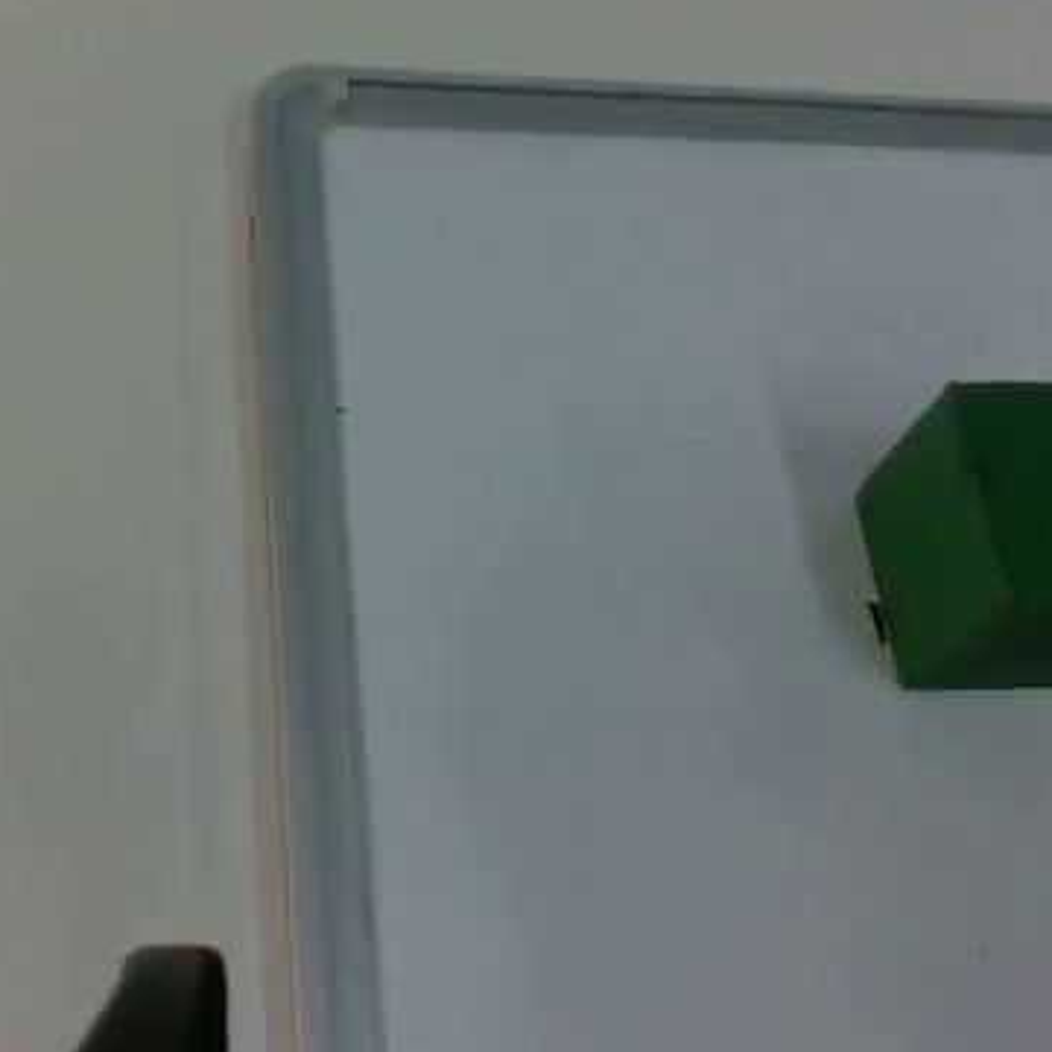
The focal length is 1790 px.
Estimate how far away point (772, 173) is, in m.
0.463
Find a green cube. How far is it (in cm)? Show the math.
Pixel: (1030, 515)
Opposite edges: (1028, 384), (1028, 685)
Apparent span = 685 − 384 = 301 px
Real span ≈ 6.5 cm
Depth = focal length × real span ÷ apparent span = 1790 × 6.5 ÷ 301 = 38.7 cm
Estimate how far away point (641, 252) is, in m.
0.445
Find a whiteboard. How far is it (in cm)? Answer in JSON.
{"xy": [705, 936], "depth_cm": 36.8}
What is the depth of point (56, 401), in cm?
40.3
